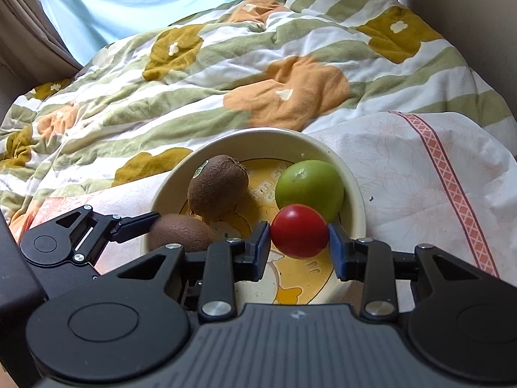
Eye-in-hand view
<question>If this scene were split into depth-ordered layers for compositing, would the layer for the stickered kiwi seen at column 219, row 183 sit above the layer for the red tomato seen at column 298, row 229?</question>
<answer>No</answer>
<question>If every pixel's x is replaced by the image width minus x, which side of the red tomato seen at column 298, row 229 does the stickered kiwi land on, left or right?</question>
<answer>Right</answer>
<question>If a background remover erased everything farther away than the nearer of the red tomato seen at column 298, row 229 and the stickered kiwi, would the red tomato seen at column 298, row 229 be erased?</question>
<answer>No</answer>
